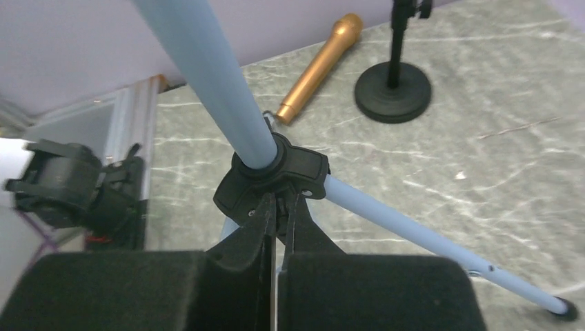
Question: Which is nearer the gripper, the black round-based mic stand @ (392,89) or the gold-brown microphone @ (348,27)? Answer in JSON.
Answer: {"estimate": "black round-based mic stand"}

